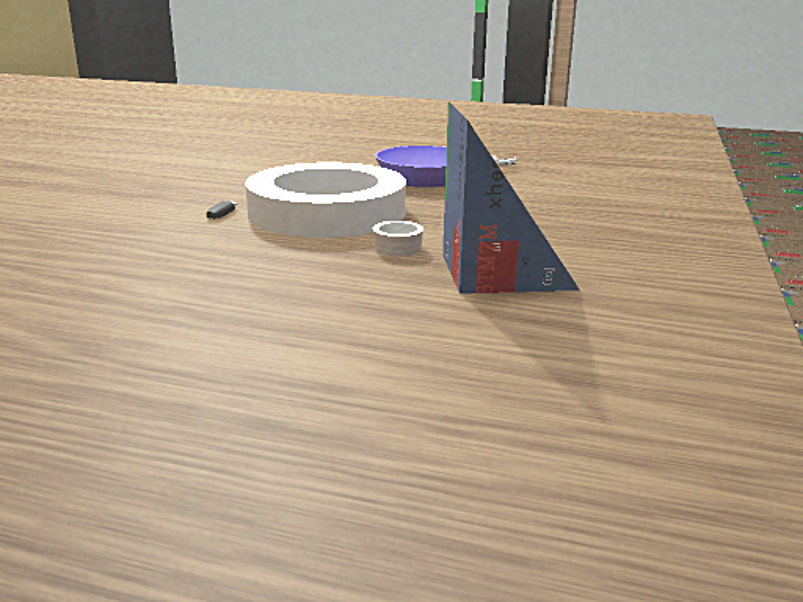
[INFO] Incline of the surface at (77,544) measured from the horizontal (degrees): 0 deg
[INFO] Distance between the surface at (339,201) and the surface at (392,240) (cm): 5 cm
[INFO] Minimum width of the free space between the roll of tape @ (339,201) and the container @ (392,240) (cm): 2 cm
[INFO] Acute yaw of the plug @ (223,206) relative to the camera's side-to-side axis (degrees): 74 deg
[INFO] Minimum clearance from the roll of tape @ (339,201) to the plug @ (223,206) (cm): 1 cm
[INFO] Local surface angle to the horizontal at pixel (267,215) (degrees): 90 deg
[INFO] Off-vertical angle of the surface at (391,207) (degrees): 0 deg
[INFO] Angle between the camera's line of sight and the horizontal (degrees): 23 deg
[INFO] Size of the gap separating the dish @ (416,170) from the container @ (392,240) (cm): 12 cm
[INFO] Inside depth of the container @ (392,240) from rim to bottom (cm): 1 cm
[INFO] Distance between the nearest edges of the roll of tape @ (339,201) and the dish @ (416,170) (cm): 3 cm
